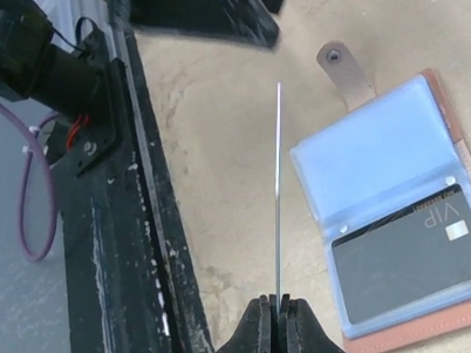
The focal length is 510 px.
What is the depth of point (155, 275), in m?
0.417
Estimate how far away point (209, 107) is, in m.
0.457
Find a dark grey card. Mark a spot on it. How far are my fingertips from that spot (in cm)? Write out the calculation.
Where the fingertips would meet: at (279, 322), depth ≈ 14.6 cm
Dark grey card: at (415, 255), depth ≈ 28.3 cm
Forward = object depth - fingertip depth = 28.3 - 14.6 = 13.7 cm
Right of the fingertips ≈ 7.3 cm
Down from the fingertips ≈ -0.4 cm
Distance = √(forward² + right² + down²) = √(13.7² + 7.3² + (-0.4)²) = 15.5 cm
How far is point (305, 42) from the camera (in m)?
0.410
